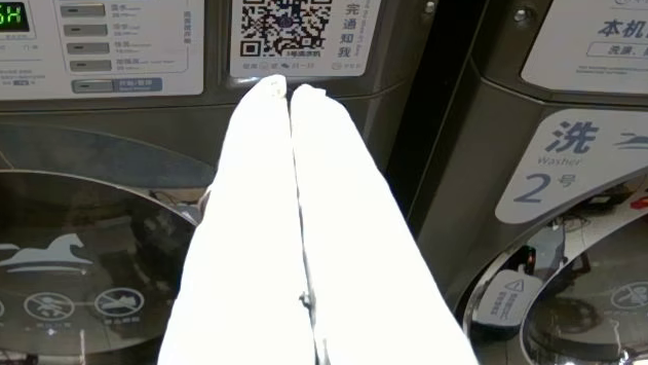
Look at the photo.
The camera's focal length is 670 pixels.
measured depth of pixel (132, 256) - 662 mm.
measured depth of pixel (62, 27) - 413 mm.
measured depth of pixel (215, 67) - 470 mm.
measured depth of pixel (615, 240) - 746 mm.
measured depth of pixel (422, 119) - 639 mm.
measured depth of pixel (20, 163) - 522 mm.
